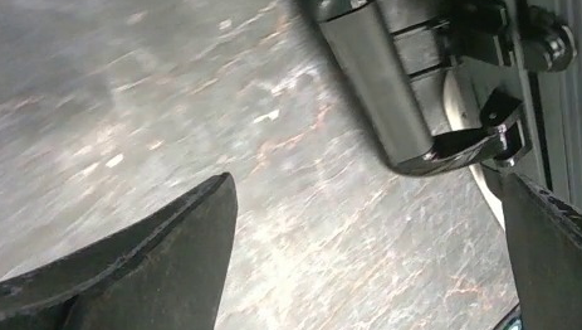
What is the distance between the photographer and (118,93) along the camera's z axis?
171 mm

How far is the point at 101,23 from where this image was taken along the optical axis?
0.159 m

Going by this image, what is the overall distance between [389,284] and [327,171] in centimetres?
10.8

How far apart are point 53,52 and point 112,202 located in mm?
52

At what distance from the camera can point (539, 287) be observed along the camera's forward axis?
0.361 feet

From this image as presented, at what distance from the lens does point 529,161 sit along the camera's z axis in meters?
0.268

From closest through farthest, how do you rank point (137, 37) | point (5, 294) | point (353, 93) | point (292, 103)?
1. point (5, 294)
2. point (137, 37)
3. point (292, 103)
4. point (353, 93)

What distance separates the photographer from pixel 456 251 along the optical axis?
368mm

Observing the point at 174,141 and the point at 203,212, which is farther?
the point at 174,141

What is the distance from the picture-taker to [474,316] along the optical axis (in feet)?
1.427

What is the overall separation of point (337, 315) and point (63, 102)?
0.191 meters

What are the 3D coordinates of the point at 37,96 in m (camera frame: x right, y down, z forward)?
(-0.068, -0.019, 0.157)

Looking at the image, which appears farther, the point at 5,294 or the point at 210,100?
the point at 210,100

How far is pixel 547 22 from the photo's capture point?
0.187 m

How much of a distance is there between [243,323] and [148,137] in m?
0.105

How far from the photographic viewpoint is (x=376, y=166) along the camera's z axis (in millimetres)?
270

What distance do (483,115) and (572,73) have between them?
0.170ft

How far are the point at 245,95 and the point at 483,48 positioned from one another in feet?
0.321

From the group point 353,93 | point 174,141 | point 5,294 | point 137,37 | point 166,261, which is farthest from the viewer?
point 353,93

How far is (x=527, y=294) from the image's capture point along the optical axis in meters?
0.119

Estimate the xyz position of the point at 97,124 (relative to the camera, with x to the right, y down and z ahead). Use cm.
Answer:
(-5.6, -1.3, 17.1)

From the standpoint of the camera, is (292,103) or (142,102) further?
(292,103)

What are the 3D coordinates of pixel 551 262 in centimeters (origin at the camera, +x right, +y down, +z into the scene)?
(5.1, 1.9, 10.2)
